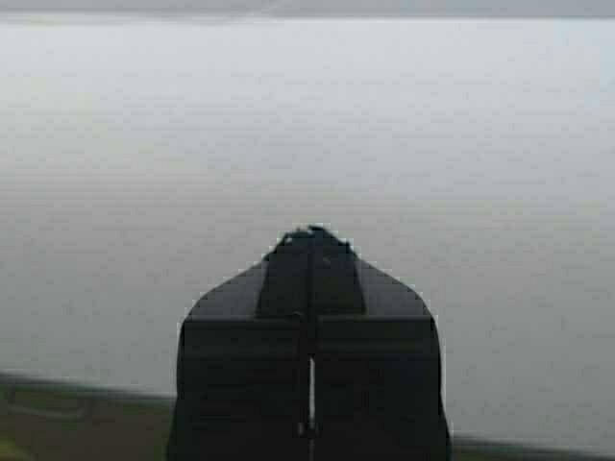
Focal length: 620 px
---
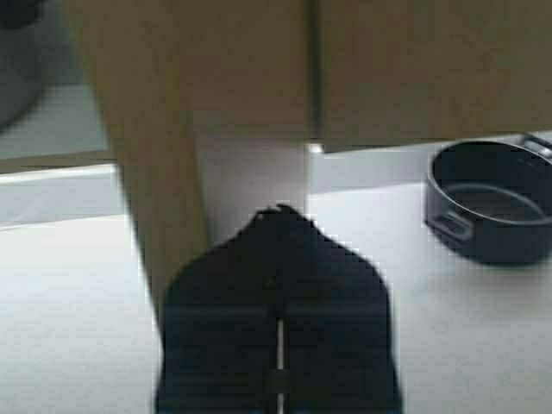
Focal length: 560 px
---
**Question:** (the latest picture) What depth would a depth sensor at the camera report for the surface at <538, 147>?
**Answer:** 94.2 centimetres

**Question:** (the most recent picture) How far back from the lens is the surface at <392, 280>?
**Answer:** 81.2 centimetres

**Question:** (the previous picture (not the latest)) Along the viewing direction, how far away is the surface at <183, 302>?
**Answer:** 55.4 centimetres

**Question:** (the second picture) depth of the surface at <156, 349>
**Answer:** 70.7 centimetres

